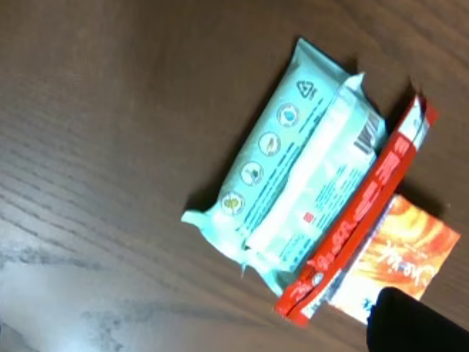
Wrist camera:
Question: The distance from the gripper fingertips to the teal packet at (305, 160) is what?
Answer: 17.5cm

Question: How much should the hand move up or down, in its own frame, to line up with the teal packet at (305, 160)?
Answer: down: 4.5cm

